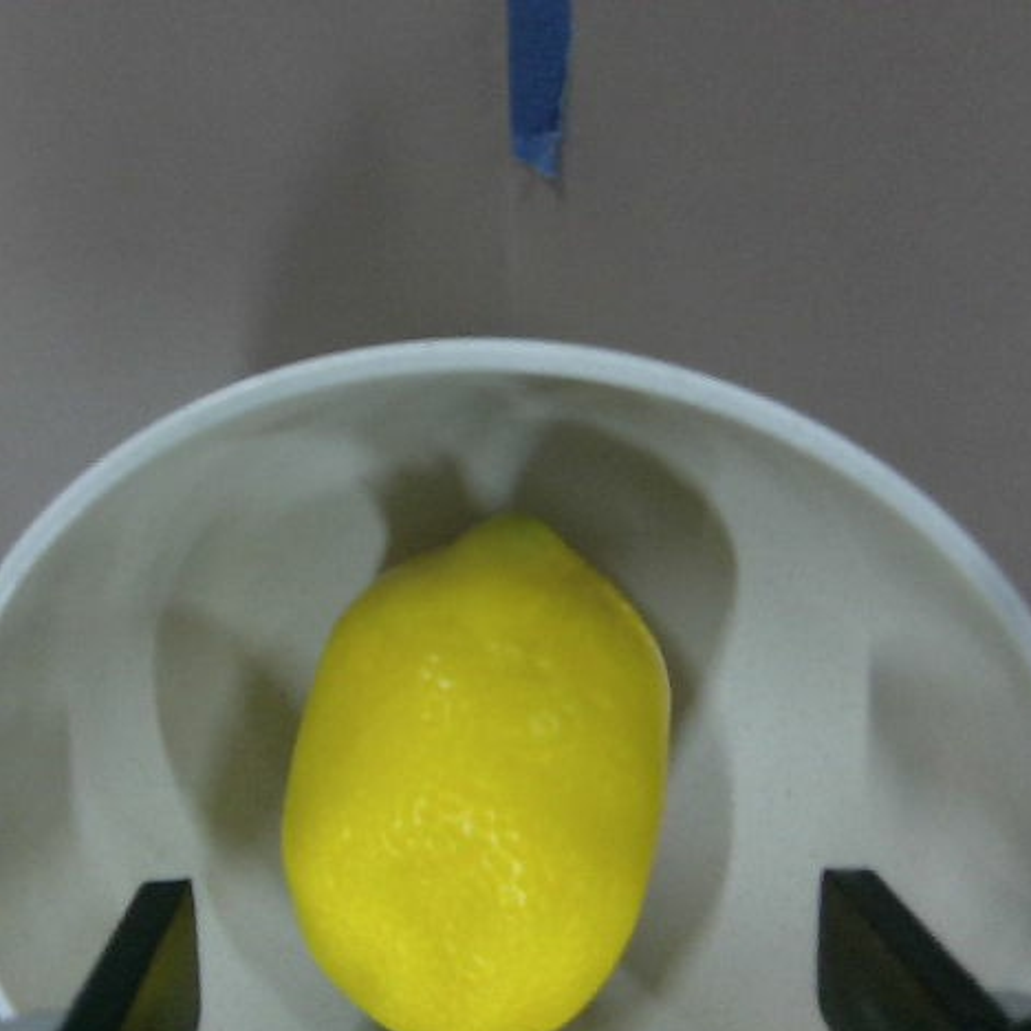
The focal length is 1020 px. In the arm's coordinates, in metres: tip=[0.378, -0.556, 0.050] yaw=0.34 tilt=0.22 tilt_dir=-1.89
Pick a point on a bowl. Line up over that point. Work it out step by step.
Bowl: at (877, 717)
Spot straight below the gripper: (500, 897)
Offset right in the image: about 0.059 m
Offset up in the image: about 0.024 m
Image right, in the arm's axes = (cos(yaw), sin(yaw)) = (cos(0.34), sin(0.34)) = (0.943, 0.333)
Image up, in the arm's axes = (-sin(yaw), cos(yaw)) = (-0.333, 0.943)
Move = offset right * image right + offset up * image up = 0.059 * (0.943, 0.333) + 0.024 * (-0.333, 0.943) = (0.048, 0.042) m
New position = tip + move = (0.378, -0.556) + (0.048, 0.042) = (0.426, -0.514) m
Distance to move = sqrt(0.048^2 + 0.042^2) = 0.064 m
Lined up to begin with (within 0.02 m)? 0.064 >= 0.02, so no
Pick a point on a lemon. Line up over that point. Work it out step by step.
Lemon: at (476, 772)
Spot straight below the gripper: (500, 897)
Offset right in the image: about -0.003 m
Offset up in the image: about 0.029 m
Image right, in the arm's axes = (cos(yaw), sin(yaw)) = (cos(0.34), sin(0.34)) = (0.943, 0.333)
Image up, in the arm's axes = (-sin(yaw), cos(yaw)) = (-0.333, 0.943)
Move = offset right * image right + offset up * image up = -0.003 * (0.943, 0.333) + 0.029 * (-0.333, 0.943) = (-0.012, 0.026) m
New position = tip + move = (0.378, -0.556) + (-0.012, 0.026) = (0.366, -0.530) m
Distance to move = sqrt((-0.012)^2 + 0.026^2) = 0.029 m
Lined up to begin with (within 0.02 m)? 0.029 >= 0.02, so no
